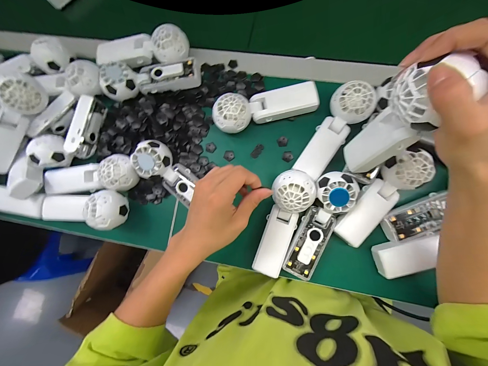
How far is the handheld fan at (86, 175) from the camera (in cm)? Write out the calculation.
Endpoints: (44, 179), (138, 175)
Physical size ~ 16.8 cm
Apparent size = sqrt((138 - 44)**2 + (179 - 175)**2) = 94 px
Focal length ~ 210 px
Distance = focal length * physical size / apparent size = 210 * 16.8 / 94 = 37.5 cm
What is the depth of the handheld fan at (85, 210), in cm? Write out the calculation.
Endpoints: (42, 209), (129, 209)
Physical size ~ 15.1 cm
Apparent size = 129 - 42 = 87 px
Distance = focal length * physical size / apparent size = 210 * 15.1 / 87 = 36.4 cm
